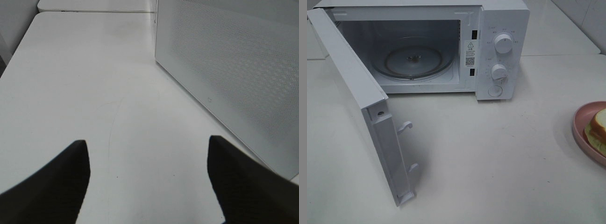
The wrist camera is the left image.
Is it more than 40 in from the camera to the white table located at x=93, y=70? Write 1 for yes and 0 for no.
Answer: 0
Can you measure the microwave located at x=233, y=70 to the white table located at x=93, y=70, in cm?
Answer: 31.3
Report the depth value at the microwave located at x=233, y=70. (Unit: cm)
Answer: 35.1
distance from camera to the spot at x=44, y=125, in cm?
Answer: 43.2
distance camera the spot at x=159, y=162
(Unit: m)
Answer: 0.387
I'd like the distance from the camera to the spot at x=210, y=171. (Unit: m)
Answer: 0.117
